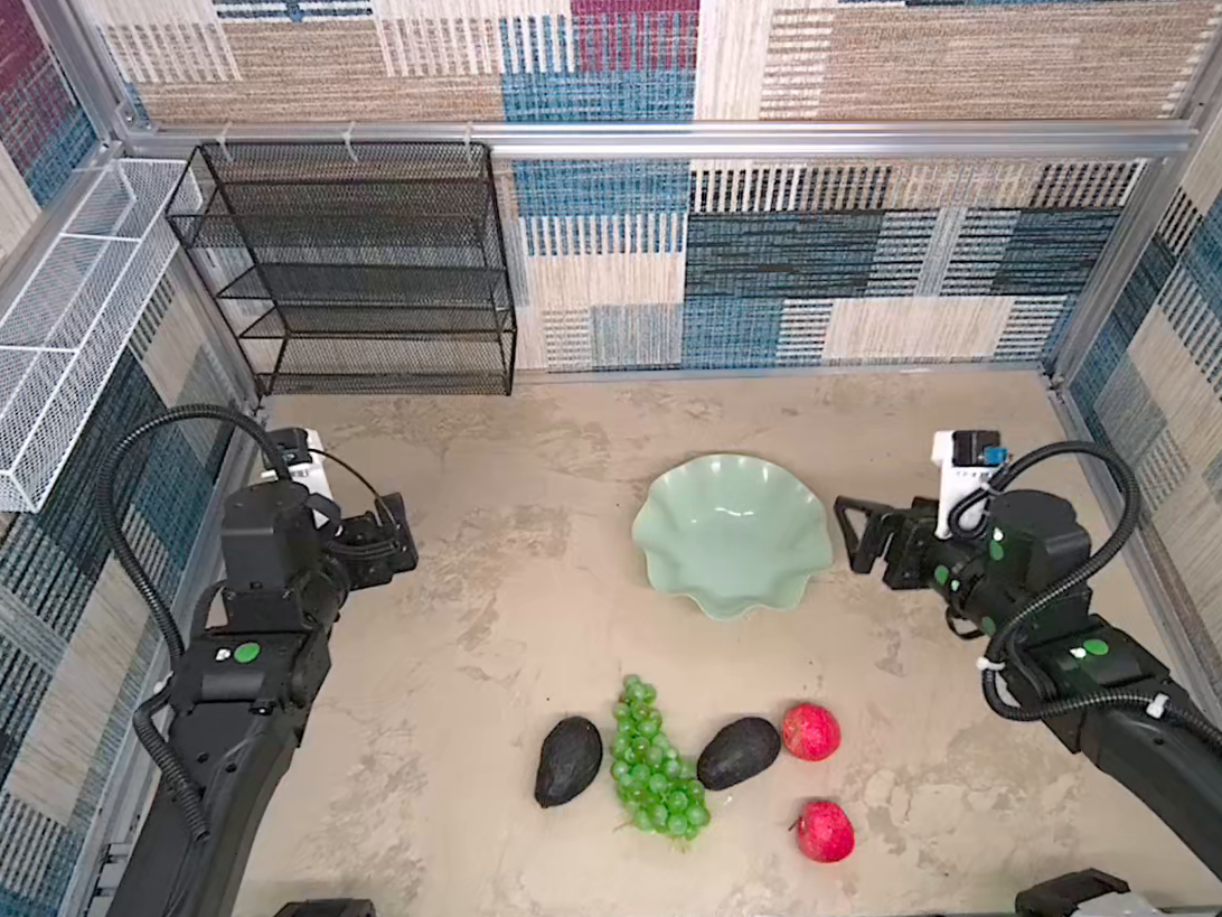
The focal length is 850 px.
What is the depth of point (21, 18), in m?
0.82
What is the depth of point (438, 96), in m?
0.94
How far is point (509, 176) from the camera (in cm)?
103.2
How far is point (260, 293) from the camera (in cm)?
112.8
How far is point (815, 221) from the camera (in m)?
1.09
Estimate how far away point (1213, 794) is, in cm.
49.3
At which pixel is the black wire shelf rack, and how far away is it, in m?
(339, 268), 1.125 m
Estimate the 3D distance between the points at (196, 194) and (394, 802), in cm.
69.4
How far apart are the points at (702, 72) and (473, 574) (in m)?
0.63
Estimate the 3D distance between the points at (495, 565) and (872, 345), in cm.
63.8
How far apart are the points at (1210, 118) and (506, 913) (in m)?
1.11
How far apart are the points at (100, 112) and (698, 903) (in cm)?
101.9
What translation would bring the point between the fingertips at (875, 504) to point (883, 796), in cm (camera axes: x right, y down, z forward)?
1.9, 29.7, 3.9
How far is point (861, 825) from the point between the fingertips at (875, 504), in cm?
31.7
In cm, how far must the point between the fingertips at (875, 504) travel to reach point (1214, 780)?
36.6
